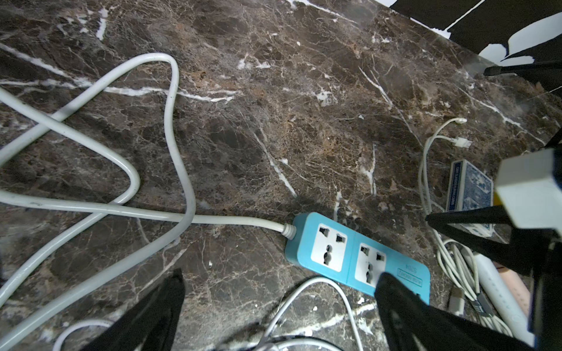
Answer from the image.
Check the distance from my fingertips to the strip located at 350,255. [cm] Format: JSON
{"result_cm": 12.5}
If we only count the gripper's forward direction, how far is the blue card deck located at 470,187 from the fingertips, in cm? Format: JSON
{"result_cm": 18.8}
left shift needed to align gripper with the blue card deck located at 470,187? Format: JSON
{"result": false}
